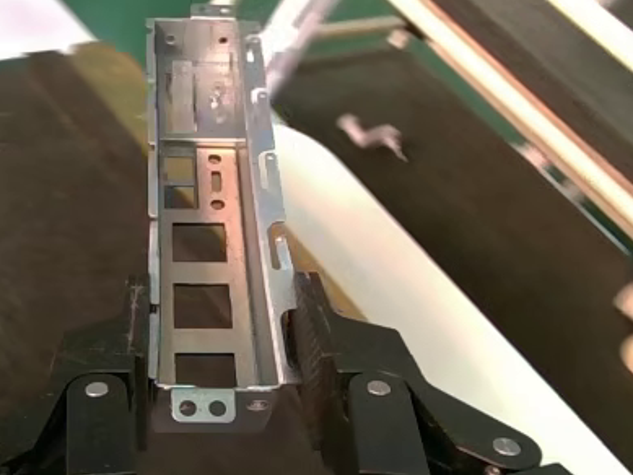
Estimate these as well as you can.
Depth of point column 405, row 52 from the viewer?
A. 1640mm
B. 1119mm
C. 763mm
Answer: A
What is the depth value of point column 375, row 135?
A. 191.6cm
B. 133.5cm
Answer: B
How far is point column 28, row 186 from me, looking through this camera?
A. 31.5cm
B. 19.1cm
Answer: A
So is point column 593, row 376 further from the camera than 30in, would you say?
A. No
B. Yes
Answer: B
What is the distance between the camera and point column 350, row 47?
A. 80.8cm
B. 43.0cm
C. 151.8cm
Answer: C
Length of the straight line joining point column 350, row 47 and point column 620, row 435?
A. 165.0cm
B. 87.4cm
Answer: B
